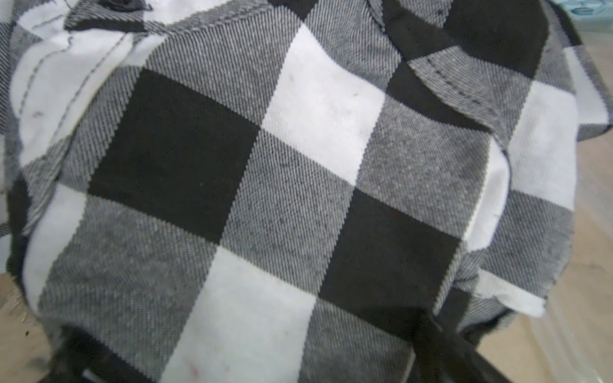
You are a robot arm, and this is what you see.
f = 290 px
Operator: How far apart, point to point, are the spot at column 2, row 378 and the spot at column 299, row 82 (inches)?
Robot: 7.5 in
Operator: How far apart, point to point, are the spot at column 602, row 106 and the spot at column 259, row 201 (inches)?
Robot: 5.6 in
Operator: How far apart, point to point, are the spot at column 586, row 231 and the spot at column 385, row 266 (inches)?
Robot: 6.9 in
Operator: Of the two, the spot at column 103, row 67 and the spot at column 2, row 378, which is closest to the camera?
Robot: the spot at column 103, row 67
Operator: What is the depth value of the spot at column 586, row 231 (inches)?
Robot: 7.7 in
